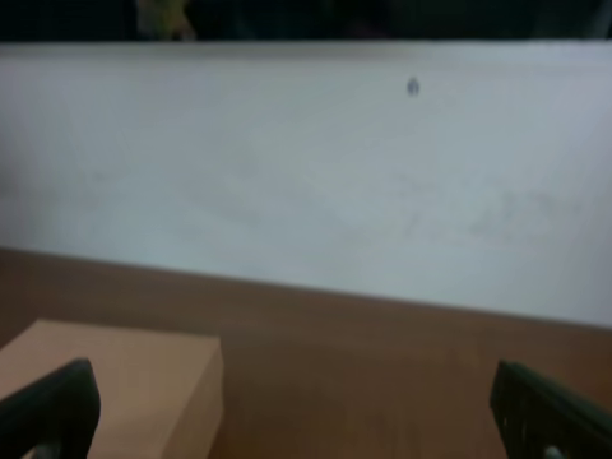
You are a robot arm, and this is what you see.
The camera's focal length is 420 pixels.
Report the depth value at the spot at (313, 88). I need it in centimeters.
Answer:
59.5 centimeters
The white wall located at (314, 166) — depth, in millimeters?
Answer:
635 millimeters
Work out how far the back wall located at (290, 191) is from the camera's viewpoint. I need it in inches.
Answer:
25.9 inches
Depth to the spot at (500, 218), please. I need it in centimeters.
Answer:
60.3 centimeters
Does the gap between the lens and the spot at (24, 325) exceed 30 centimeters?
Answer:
Yep
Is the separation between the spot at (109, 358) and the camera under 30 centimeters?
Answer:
Nope
